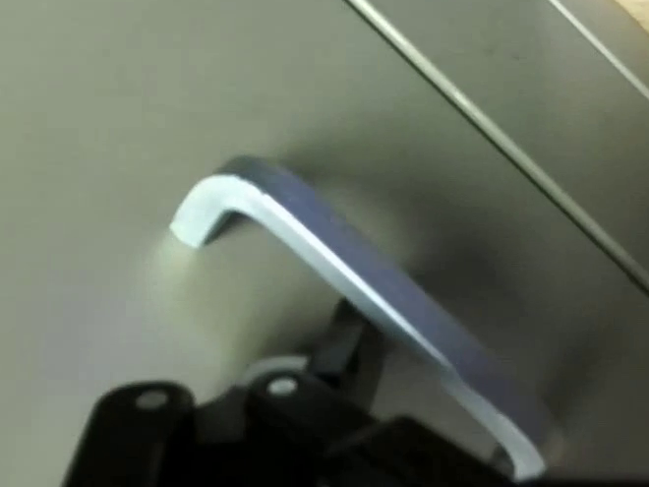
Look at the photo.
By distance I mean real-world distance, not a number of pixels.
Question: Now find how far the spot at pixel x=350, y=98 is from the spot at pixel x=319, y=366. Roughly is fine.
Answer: 99 mm

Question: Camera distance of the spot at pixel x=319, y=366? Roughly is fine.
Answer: 126 mm

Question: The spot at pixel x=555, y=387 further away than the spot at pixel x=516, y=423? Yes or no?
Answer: yes

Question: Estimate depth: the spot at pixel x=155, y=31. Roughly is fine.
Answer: 182 mm

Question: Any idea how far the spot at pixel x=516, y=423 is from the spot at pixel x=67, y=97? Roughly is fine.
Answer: 117 mm

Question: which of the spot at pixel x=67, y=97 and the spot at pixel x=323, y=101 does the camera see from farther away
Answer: the spot at pixel x=323, y=101

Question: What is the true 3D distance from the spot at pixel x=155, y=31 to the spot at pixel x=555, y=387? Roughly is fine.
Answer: 136 mm

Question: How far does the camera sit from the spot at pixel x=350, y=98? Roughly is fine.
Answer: 202 mm

